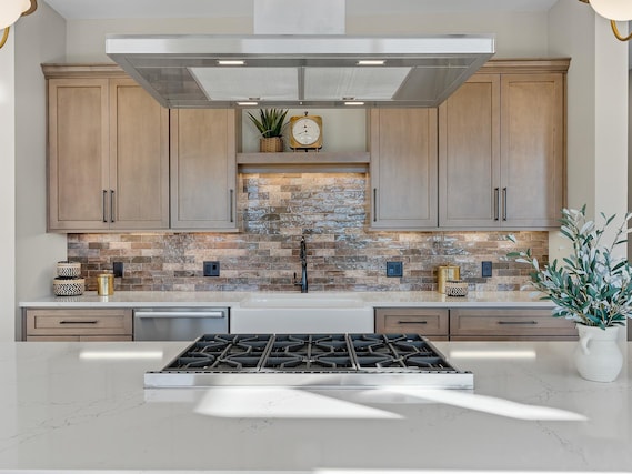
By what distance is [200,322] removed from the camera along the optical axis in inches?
123

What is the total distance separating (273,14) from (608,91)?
2.23 m

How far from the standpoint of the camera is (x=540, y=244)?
3.65m

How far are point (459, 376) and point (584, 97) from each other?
2428 millimetres

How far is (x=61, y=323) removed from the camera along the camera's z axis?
10.2 feet

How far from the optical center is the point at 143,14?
361cm

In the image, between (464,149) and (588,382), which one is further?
(464,149)

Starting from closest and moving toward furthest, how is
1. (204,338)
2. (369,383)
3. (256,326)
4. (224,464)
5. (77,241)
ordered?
(224,464)
(369,383)
(204,338)
(256,326)
(77,241)

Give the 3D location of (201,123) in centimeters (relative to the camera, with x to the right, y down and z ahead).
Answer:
(-73, -72, 334)

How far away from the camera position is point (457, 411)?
4.02 ft

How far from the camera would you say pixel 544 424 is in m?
1.15

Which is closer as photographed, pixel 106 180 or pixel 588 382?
pixel 588 382

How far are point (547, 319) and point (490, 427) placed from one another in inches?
87.5

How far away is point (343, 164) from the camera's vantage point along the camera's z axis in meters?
3.53

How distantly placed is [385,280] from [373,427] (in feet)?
8.48

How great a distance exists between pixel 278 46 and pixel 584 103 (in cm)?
233

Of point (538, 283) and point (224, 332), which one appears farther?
point (224, 332)

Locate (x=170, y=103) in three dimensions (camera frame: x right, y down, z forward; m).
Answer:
(-0.59, -0.54, 2.12)

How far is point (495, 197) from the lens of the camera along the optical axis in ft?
11.0

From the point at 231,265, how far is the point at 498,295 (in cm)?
178

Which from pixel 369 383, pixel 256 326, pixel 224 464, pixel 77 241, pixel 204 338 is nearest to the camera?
pixel 224 464

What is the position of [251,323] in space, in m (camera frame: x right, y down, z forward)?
(-0.38, 0.51, 3.10)

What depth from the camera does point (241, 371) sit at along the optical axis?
4.63 ft
